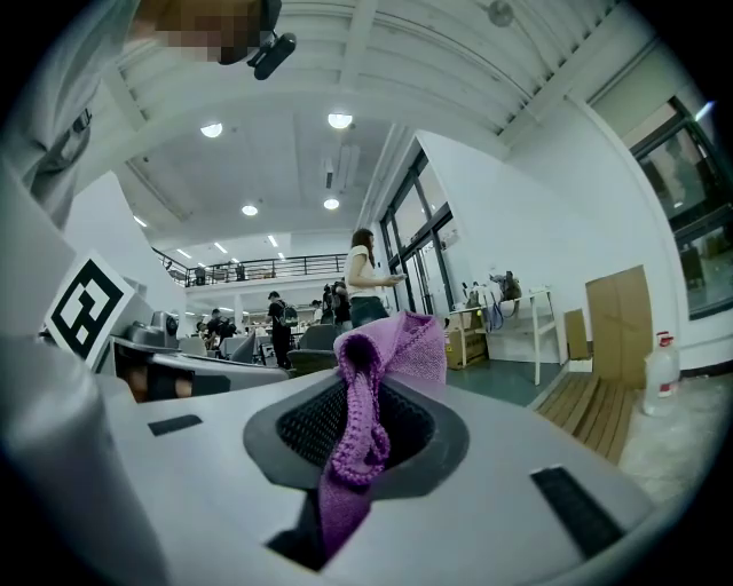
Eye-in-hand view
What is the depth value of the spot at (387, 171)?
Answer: 426 cm
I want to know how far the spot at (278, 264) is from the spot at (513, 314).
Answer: 643 cm
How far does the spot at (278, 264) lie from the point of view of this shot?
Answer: 581 cm
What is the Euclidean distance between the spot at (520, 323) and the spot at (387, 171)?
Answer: 472 cm
